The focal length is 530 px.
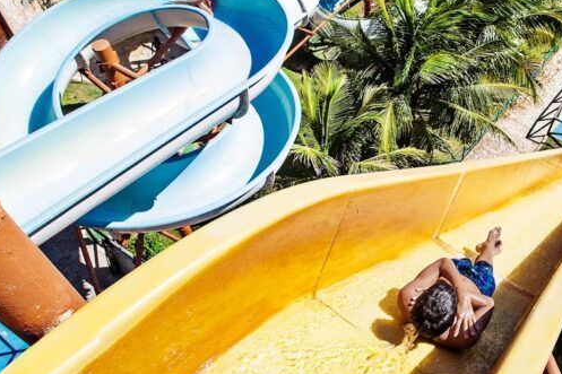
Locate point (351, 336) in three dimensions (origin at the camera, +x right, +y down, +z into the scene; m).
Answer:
(0.52, 1.09, 3.77)

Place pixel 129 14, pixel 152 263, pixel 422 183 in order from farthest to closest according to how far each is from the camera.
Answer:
pixel 129 14, pixel 422 183, pixel 152 263

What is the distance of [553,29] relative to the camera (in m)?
9.91

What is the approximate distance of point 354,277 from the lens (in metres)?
4.27

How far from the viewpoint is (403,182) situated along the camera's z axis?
4027mm

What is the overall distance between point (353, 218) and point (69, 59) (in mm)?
4692

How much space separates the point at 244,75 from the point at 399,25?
122 inches

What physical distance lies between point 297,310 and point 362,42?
20.4ft

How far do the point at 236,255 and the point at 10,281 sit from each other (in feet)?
3.62

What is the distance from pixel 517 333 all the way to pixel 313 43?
34.4ft

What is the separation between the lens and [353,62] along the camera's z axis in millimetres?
9318

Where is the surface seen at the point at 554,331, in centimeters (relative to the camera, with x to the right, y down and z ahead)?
(178, 94, 314)

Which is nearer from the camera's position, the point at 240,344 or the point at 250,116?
the point at 240,344

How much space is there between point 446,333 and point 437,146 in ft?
18.7

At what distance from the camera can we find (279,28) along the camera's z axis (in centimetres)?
770

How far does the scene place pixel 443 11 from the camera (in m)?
8.77

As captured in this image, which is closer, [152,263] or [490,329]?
[152,263]

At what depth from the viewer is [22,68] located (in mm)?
7379

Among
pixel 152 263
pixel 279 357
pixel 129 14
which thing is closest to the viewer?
pixel 152 263

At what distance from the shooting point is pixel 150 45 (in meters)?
14.7

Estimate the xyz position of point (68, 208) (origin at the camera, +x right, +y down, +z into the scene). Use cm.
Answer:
(-176, 21, 500)

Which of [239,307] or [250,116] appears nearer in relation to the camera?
[239,307]

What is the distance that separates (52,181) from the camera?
527 cm
